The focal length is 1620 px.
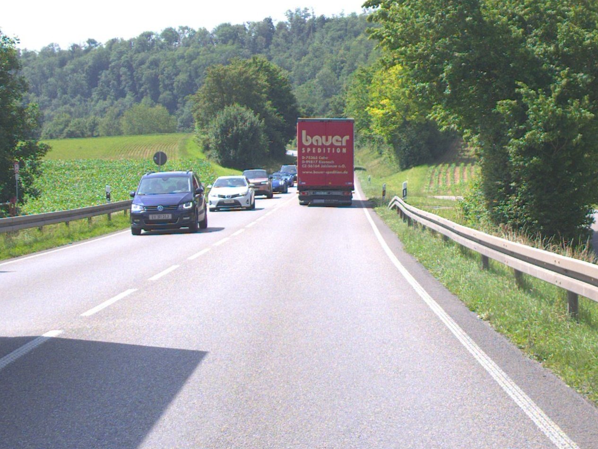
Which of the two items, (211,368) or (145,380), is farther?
(211,368)

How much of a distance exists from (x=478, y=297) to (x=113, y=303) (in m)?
4.46

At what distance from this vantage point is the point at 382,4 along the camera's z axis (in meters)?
56.7

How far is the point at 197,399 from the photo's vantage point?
36.5 ft

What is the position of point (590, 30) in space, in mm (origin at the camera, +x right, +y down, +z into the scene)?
(8039, -5310, 44576)

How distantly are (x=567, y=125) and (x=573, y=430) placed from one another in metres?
34.0

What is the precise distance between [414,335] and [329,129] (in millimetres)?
56403

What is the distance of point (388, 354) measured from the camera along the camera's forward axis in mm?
13875

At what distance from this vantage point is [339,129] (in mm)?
71782

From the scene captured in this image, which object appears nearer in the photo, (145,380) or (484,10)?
(145,380)

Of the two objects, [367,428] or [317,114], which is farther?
[317,114]

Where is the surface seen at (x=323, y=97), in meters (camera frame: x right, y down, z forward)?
(1.09, -5.59, 71.69)

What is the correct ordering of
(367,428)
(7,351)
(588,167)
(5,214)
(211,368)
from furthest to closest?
(588,167), (5,214), (7,351), (211,368), (367,428)

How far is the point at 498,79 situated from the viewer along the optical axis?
48529mm

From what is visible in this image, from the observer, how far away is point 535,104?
45.6 m

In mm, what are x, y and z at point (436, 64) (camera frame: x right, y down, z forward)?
(3919, -4532, 46089)

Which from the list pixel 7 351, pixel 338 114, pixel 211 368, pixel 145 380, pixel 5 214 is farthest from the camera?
pixel 338 114

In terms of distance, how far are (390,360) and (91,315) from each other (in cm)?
486

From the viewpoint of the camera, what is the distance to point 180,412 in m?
10.4

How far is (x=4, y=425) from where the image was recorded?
9853 mm

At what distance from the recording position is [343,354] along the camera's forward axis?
1382 cm

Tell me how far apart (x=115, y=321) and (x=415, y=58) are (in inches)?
1222

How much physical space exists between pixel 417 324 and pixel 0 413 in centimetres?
697
